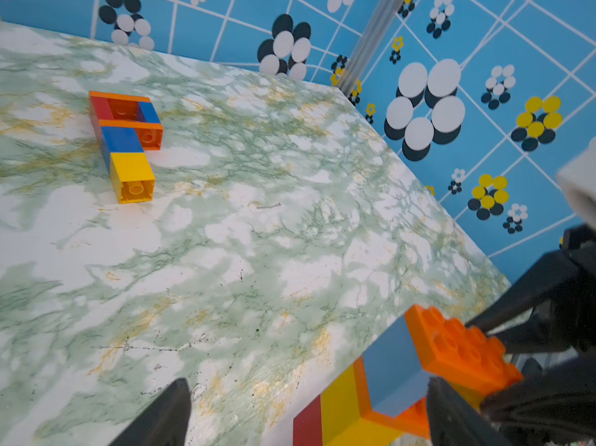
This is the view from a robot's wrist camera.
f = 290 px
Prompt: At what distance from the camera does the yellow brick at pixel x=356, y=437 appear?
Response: About 6.6 in.

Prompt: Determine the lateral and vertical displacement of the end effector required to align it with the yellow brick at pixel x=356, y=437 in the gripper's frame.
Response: 1.2 in right; 3.5 in down.

